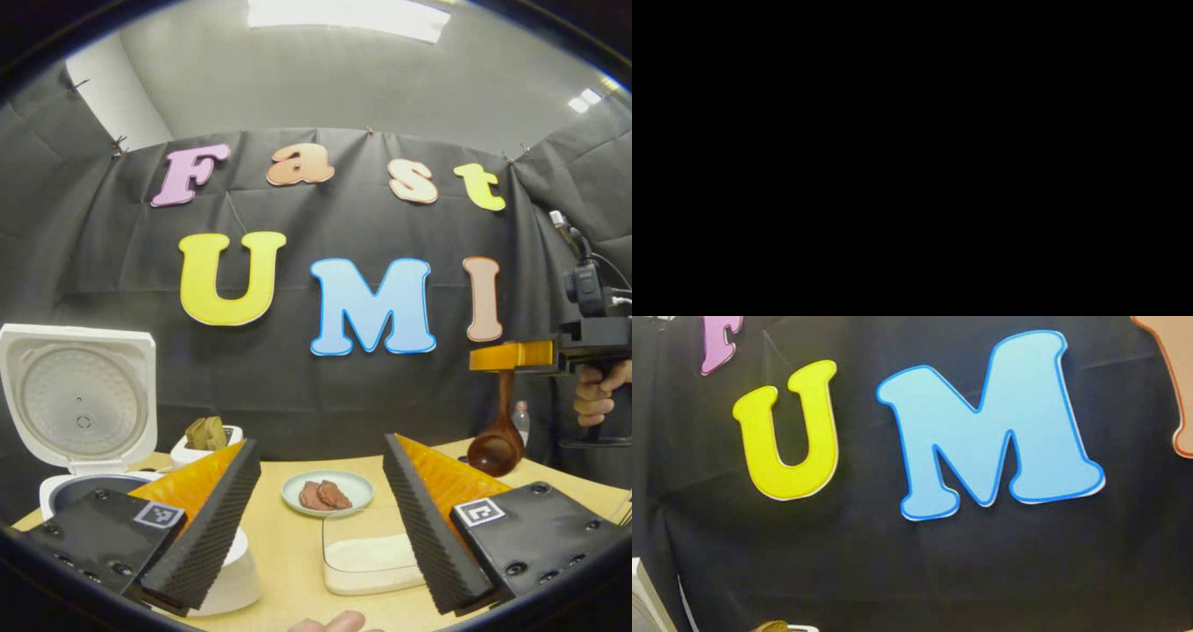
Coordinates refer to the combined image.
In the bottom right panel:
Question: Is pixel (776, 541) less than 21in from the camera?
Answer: no

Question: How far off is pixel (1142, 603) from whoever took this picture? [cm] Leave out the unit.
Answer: 45.7

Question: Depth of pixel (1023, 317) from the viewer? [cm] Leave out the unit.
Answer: 50.6

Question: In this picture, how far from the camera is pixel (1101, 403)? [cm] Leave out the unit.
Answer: 46.4

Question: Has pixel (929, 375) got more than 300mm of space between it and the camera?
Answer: yes

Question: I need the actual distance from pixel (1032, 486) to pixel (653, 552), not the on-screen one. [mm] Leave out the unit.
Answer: 1101

